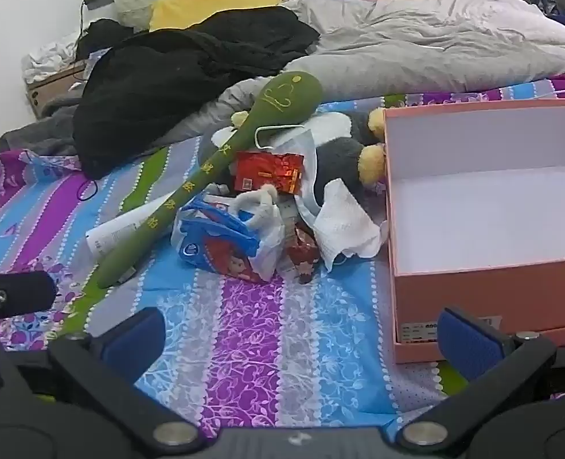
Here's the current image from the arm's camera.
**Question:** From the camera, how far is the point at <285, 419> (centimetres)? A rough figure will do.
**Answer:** 37 centimetres

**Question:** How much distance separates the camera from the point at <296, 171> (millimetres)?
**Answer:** 552 millimetres

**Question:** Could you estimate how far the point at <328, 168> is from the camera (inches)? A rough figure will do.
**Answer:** 22 inches

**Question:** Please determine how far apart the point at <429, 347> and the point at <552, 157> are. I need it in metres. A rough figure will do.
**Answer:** 0.41 metres

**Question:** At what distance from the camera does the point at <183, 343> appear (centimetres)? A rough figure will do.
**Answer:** 47 centimetres

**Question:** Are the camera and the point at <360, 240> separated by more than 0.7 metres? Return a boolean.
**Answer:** False

